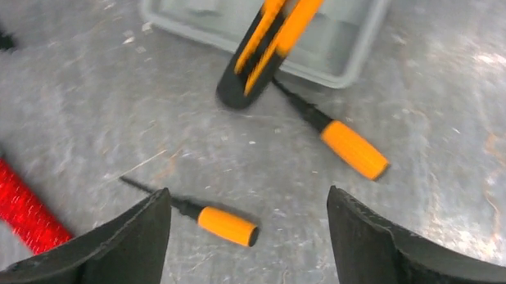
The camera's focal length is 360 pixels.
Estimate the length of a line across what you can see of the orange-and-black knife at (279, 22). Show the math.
Physical size ~ 2.7 cm
Edge pixels: (260, 10), (299, 36)
Size in the image = sqrt((299 - 260)**2 + (36 - 10)**2) = 47 px
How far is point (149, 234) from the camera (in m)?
0.11
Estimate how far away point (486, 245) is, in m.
0.26
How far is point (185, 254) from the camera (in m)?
0.35
